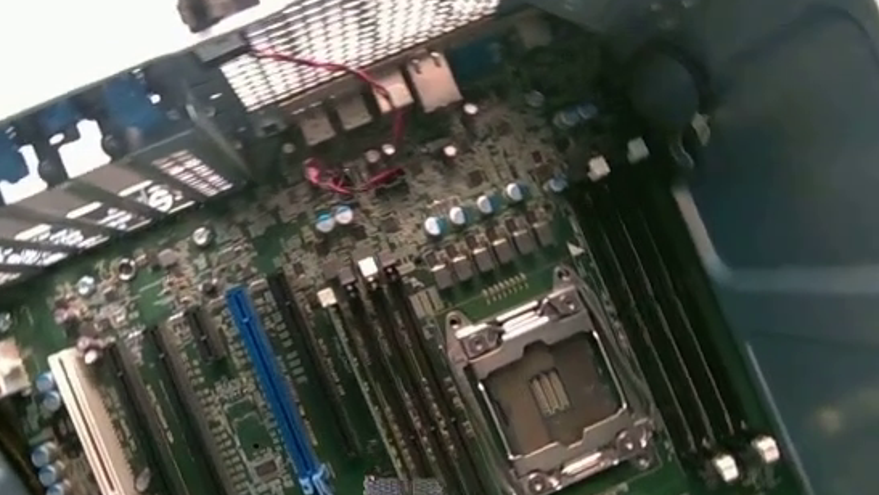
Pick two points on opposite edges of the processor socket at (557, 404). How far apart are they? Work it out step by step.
Actual span: about 8.4 cm
Edge pixels: (515, 308), (589, 476)
Span in pixels = sqrt((589 - 515)^2 + (476 - 308)^2) = 184 px
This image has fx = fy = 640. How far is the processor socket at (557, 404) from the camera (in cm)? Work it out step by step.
Distance = focal length * actual span / span in pixels = 640 * 8.4 / 184 = 29.2 cm
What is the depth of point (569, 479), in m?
0.289
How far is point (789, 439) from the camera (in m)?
0.290
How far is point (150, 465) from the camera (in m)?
0.280
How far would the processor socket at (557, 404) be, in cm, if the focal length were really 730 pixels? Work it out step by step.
Distance = focal length * actual span / span in pixels = 730 * 8.4 / 184 = 33.3 cm
